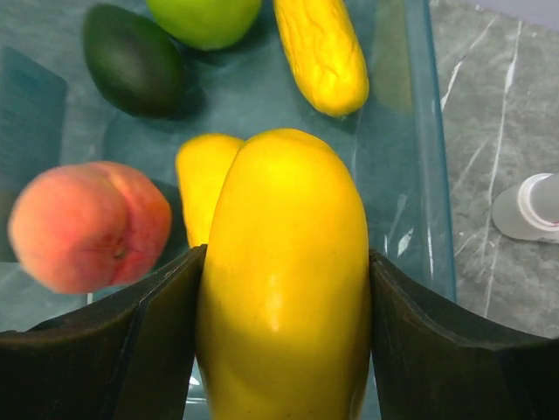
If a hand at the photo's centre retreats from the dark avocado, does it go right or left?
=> right
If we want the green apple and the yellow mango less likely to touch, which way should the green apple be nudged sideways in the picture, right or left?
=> left
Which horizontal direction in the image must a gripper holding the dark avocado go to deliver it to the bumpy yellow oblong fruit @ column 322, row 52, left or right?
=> right
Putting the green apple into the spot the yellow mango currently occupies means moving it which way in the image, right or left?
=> right
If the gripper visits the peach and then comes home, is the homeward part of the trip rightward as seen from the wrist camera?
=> yes
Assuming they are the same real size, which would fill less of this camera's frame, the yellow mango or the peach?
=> the peach
